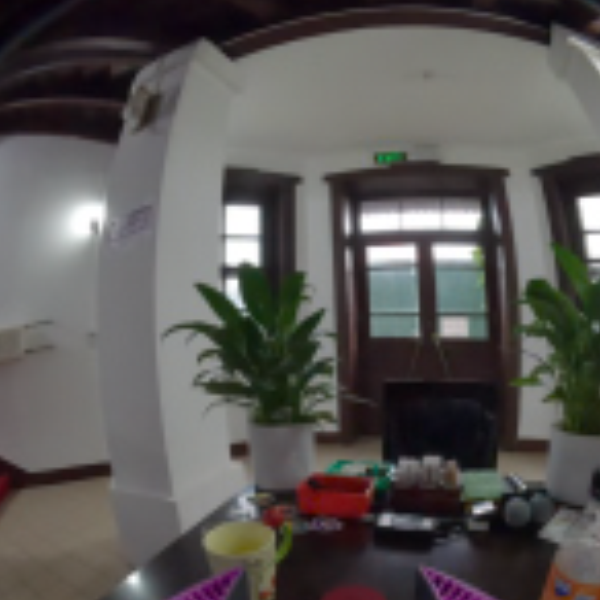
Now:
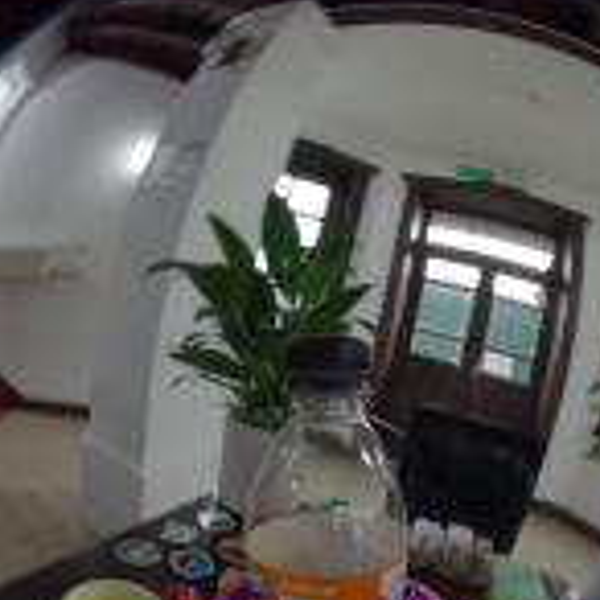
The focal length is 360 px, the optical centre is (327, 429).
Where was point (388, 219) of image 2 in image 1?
[320, 221]
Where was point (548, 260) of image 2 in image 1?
[477, 219]
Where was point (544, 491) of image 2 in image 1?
[529, 429]
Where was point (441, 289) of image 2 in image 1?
[386, 273]
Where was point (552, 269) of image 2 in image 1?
[483, 226]
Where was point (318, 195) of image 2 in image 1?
[251, 215]
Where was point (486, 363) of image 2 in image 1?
[444, 329]
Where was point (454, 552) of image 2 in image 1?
[430, 473]
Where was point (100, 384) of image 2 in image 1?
[115, 435]
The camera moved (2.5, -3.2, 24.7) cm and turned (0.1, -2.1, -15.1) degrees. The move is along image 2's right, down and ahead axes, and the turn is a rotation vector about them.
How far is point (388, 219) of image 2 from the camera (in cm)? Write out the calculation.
Same point in image 1: (320, 221)
Lens distortion: too large to triangulate
Estimated depth ≈ 304.8 cm
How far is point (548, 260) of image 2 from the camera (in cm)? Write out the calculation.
Same point in image 1: (477, 219)
Lens distortion: too large to triangulate
Estimated depth ≈ 285.2 cm
